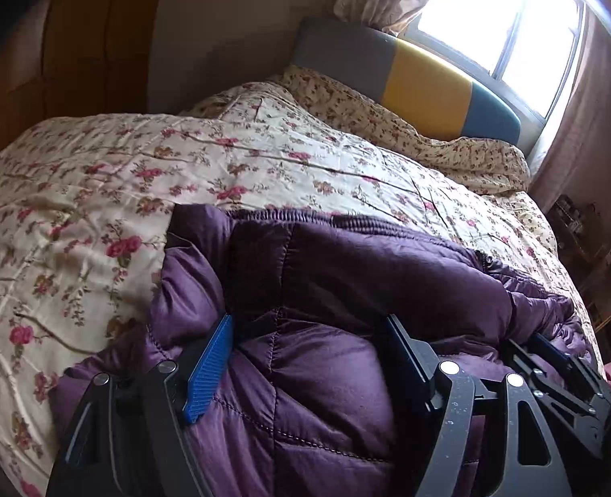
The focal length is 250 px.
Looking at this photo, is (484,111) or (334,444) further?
(484,111)

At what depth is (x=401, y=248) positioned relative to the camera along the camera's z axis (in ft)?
0.427

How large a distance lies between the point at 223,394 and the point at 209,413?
0.012m

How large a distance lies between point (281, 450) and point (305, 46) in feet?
3.629

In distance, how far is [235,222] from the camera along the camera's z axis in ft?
0.462

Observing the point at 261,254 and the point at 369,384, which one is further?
the point at 261,254

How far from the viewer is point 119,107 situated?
105.8 centimetres

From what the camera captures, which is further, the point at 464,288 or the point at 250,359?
the point at 464,288

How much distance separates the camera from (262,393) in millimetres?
83

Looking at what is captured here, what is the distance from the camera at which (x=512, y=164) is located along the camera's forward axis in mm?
850

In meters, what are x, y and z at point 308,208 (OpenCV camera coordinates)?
(0.003, -0.042, 0.255)

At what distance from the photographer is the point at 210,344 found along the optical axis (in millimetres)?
86

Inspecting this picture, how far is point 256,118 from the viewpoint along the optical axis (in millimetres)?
505

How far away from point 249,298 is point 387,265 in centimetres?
7.1

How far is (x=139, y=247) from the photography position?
0.164m

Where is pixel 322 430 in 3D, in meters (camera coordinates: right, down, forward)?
(0.006, 0.063, 0.070)

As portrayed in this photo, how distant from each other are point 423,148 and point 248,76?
100.9cm
